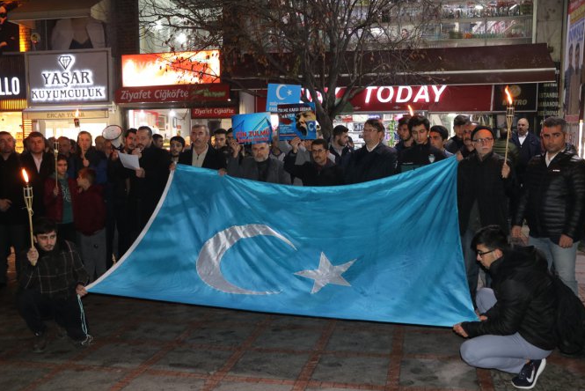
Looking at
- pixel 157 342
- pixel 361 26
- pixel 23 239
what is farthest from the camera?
pixel 361 26

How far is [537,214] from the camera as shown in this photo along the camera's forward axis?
6.30 meters

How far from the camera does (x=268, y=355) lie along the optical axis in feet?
19.0

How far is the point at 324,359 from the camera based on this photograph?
5641mm

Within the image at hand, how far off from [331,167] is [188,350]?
284 centimetres

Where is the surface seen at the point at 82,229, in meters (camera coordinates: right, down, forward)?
(-2.73, 0.44, 8.14)

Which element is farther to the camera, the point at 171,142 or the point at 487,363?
the point at 171,142

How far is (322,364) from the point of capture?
218 inches

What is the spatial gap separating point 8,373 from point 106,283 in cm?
120

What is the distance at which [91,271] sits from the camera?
8.30m

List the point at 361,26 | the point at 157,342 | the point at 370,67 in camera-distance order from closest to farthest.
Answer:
the point at 157,342 → the point at 361,26 → the point at 370,67

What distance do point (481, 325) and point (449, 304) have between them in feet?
2.00

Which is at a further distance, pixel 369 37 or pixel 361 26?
pixel 369 37

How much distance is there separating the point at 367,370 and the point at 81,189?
15.1ft

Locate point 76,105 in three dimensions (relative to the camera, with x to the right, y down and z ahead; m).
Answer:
(-6.89, -2.88, 20.07)

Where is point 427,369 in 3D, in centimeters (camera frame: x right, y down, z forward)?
(116, 149, 539)

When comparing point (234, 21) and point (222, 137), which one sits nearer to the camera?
point (222, 137)

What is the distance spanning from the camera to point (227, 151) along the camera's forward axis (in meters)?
9.50

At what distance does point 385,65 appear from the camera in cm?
1560

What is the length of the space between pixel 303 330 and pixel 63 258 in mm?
2495

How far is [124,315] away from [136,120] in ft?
47.0

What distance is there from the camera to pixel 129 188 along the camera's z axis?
28.6ft

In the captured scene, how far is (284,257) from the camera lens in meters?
6.08
